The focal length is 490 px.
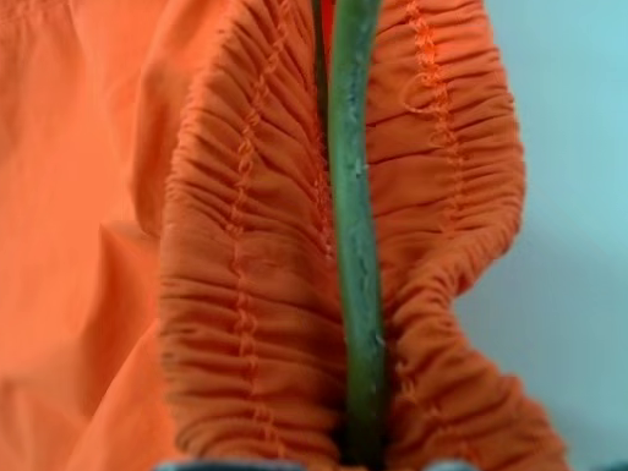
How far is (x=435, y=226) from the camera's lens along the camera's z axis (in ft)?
0.37

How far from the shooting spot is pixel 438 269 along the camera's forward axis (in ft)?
0.34

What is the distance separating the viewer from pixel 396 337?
97 mm

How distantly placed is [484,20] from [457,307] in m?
0.12

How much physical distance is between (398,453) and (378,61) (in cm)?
9.1

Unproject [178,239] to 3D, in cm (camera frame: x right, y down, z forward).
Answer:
(-2.9, 0.1, 10.0)

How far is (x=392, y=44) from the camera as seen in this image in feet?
0.41

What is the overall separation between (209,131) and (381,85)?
0.148 feet

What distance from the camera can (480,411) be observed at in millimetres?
89

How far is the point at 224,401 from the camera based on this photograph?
9.2cm

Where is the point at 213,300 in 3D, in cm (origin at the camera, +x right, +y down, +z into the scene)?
(-2.0, 1.3, 9.7)

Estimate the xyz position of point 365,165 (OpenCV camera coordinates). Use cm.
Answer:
(1.1, -1.6, 10.8)

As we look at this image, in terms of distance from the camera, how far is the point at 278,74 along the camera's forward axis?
0.12m

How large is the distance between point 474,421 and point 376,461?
21mm

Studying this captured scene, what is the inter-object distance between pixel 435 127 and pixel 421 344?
57mm

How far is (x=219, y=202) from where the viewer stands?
0.11 metres

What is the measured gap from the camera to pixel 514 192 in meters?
0.12

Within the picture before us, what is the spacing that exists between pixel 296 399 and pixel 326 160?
55 mm
